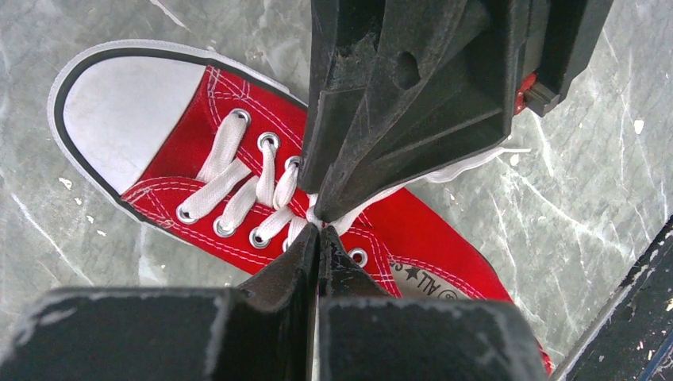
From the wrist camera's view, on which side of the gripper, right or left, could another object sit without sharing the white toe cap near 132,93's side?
right
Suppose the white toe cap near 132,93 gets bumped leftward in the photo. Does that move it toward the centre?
no
